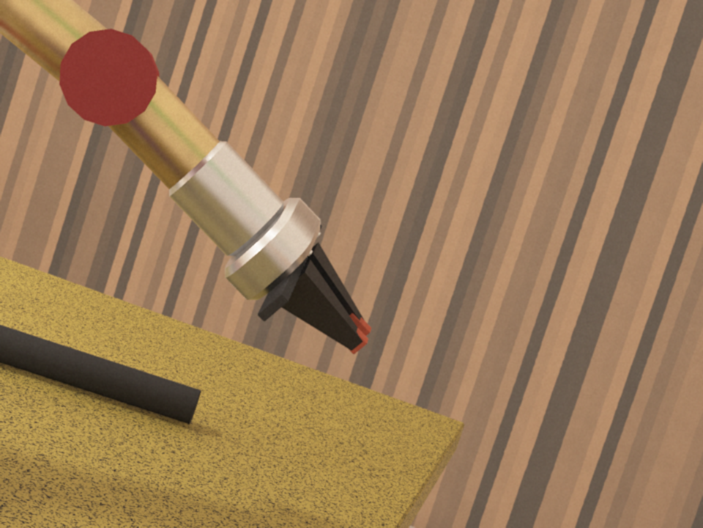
Let me know whether the spot at (470, 452) is farther from the camera than 7 metres. True or false? False
what depth is the spot at (236, 259) at About 0.80 metres
Please compare the spot at (349, 285) and the spot at (34, 358) and say which is nearer to the camera. The spot at (34, 358)
